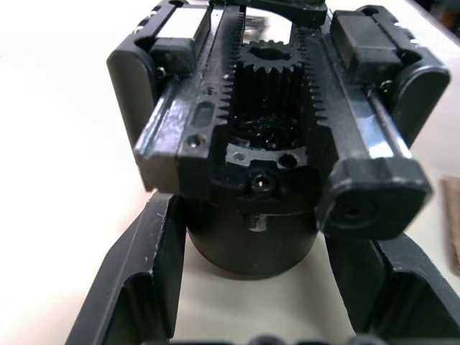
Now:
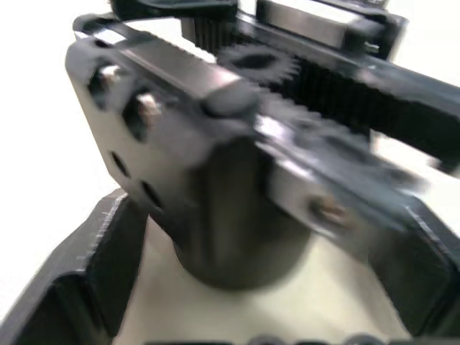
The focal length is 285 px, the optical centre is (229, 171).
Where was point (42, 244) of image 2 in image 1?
[58, 315]
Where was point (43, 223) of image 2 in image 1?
[48, 293]
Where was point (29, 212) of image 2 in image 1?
[24, 289]
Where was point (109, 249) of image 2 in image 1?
on the gripper
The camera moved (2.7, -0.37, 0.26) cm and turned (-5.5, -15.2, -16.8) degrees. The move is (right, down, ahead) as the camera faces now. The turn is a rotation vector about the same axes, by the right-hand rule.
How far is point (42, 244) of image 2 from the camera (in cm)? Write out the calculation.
Same point in image 1: (58, 315)
Lens distortion: small
Without the rotation = (58, 315) rotated by (5.5, 15.2, 16.8) degrees = (127, 231)
Shift in x = 127 - 42 = 85 px
Pixels from centre = 127 - 229 = -102 px
Depth = (focal length · move right - pixels from centre · move ahead) / shift = (285 · 2.7 - (-102) · 0.26) / 85 = (769.5 - (-26.52)) / 85 = 796.02 / 85 = 9.4 cm
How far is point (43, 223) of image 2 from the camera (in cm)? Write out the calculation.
Same point in image 1: (48, 293)
Lens distortion: small
Without the rotation = (48, 293) rotated by (5.5, 15.2, 16.8) degrees = (124, 211)
Shift in x = 124 - 43 = 81 px
Pixels from centre = 124 - 229 = -105 px
Depth = (focal length · move right - pixels from centre · move ahead) / shift = (285 · 2.7 - (-105) · 0.26) / 81 = (769.5 - (-27.3)) / 81 = 796.8 / 81 = 9.8 cm
